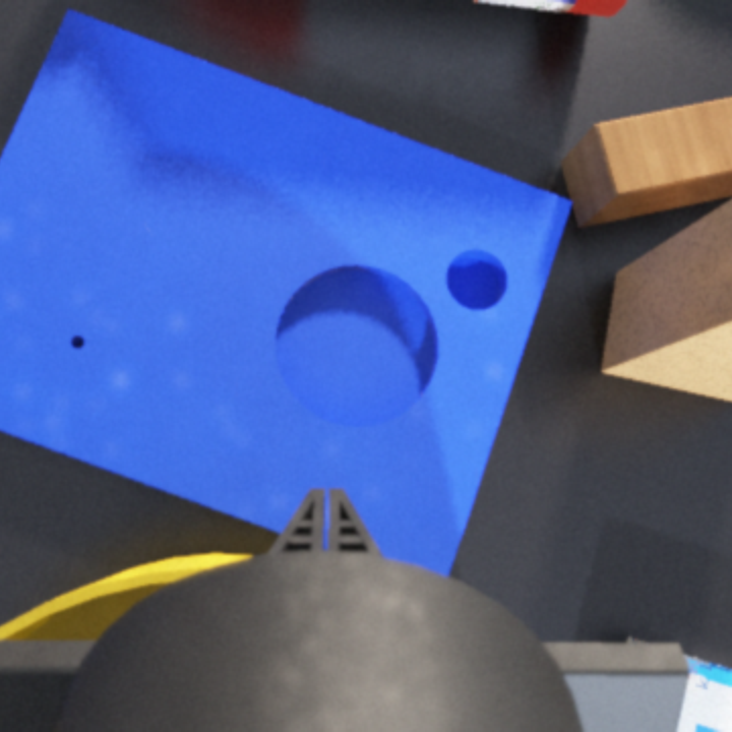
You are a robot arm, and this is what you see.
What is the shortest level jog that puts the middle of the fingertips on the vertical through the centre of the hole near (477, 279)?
88 millimeters
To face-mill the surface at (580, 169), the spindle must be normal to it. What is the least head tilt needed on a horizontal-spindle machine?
0 degrees
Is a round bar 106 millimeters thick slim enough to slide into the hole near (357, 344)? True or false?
false
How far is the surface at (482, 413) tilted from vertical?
90 degrees
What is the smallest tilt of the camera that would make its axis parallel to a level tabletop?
79 degrees
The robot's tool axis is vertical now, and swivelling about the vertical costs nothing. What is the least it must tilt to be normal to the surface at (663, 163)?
0 degrees
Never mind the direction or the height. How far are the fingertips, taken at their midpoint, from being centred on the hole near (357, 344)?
51 millimeters
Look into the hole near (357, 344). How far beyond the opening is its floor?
7 millimeters
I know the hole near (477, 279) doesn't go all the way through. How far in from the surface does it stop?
10 millimeters
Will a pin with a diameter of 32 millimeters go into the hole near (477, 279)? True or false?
false
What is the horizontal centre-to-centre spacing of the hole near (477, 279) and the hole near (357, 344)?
43 millimeters
